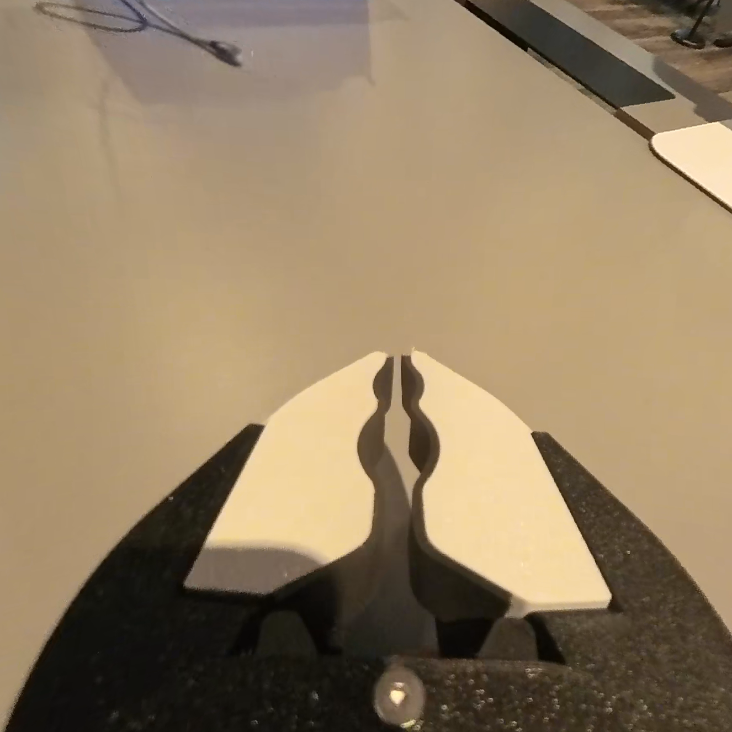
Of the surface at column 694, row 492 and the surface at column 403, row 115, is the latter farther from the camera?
yes

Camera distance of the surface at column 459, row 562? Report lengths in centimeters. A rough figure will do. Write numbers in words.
six centimetres

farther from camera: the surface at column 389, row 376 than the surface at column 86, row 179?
no

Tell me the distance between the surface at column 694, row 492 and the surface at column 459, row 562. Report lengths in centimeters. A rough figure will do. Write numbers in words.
eighteen centimetres

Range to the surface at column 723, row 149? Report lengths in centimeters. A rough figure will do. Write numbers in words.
thirty-eight centimetres

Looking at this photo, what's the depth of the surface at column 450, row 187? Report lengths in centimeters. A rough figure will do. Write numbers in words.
thirty-one centimetres

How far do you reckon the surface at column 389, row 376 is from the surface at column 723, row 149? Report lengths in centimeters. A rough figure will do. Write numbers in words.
forty-five centimetres

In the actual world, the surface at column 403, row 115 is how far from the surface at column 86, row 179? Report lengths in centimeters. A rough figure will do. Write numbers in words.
twenty-three centimetres

